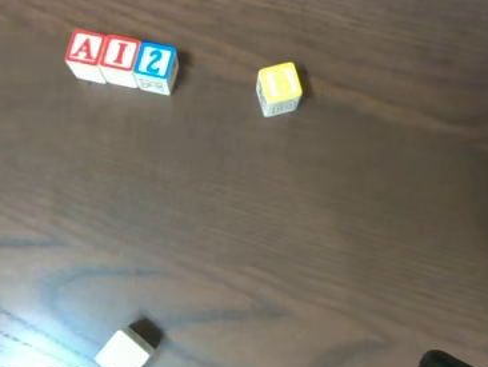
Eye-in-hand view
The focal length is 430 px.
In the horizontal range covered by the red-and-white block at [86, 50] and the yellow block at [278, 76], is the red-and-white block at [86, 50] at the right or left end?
left
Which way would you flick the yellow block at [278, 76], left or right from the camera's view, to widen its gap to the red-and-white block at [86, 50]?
right
